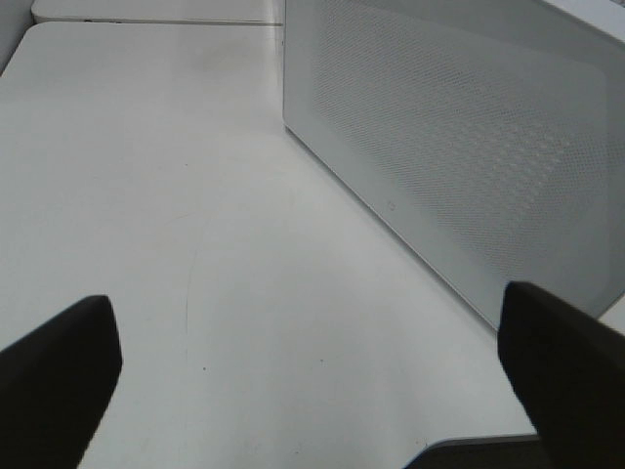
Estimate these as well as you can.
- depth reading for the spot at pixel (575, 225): 29.3 centimetres.
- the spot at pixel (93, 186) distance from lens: 49.8 centimetres.
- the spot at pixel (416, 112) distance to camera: 37.0 centimetres.
